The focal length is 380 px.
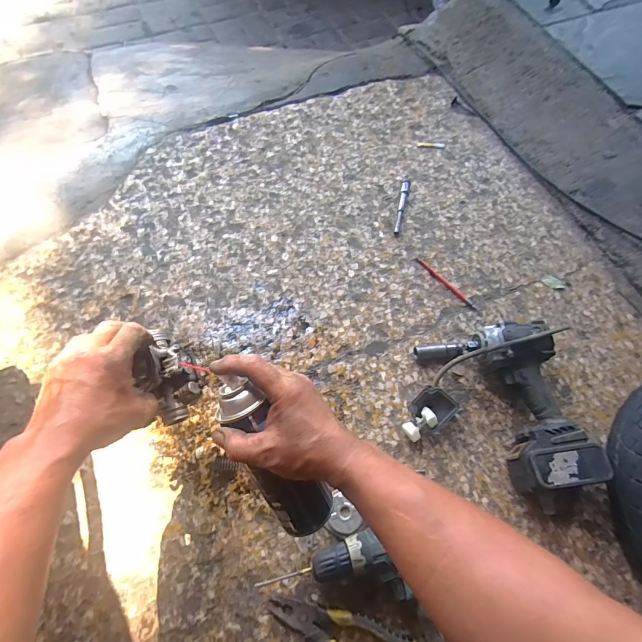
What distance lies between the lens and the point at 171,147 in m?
0.827

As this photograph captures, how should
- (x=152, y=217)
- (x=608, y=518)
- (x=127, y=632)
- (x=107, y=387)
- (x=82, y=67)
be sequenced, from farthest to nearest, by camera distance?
(x=82, y=67), (x=152, y=217), (x=608, y=518), (x=127, y=632), (x=107, y=387)

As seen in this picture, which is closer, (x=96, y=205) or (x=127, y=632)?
(x=127, y=632)

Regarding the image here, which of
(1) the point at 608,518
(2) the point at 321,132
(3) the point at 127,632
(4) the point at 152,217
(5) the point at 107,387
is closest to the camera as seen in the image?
(5) the point at 107,387

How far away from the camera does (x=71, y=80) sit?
1.015m

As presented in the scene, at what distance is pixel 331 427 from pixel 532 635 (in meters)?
0.182

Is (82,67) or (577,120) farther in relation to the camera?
(82,67)

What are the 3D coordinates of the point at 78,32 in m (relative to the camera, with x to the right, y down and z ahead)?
(-0.773, -0.920, 1.212)

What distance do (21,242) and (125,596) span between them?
0.631 m

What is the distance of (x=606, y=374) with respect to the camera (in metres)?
0.638

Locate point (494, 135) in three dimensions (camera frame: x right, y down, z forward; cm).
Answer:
(39.4, -42.1, 86.4)

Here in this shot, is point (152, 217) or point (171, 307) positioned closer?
point (171, 307)

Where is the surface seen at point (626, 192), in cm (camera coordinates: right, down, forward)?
(58.8, -24.7, 73.2)

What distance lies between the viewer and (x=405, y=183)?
0.786 meters

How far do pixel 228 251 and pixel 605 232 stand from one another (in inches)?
28.60

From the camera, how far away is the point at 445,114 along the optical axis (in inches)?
35.08

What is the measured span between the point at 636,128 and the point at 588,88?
0.445 feet

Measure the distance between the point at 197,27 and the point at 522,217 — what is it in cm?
121.9

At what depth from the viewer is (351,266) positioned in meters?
0.719

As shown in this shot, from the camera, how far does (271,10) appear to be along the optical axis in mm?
1292

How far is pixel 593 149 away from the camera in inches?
30.41

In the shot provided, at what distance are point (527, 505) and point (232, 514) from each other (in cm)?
42.6

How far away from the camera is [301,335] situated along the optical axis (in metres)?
0.660
